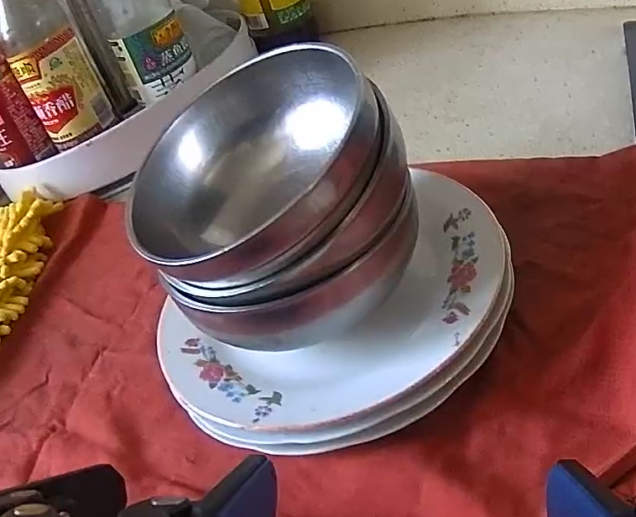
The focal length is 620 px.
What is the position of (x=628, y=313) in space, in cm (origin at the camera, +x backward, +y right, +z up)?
(-24.3, 13.2, -2.2)

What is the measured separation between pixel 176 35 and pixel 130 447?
34.3cm

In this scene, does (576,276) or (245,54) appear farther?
(245,54)

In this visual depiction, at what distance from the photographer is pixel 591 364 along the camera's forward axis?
243 mm

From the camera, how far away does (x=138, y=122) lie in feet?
1.62

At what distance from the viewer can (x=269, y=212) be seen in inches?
10.01

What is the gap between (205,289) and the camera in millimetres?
234

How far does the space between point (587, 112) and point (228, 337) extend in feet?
0.99

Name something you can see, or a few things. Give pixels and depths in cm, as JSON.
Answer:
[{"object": "desk", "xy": [531, 11], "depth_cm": 56.9}]

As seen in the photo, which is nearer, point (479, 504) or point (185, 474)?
point (479, 504)

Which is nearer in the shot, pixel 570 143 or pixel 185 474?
pixel 185 474

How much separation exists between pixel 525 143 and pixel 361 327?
20.5 cm

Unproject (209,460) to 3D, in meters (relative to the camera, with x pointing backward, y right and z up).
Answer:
(-0.277, -0.052, -0.092)

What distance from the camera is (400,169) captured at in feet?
0.77

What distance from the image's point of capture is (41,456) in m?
0.31

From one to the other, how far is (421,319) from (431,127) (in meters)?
0.22

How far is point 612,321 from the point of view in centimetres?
24.8

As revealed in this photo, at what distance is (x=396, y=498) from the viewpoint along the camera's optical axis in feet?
0.75
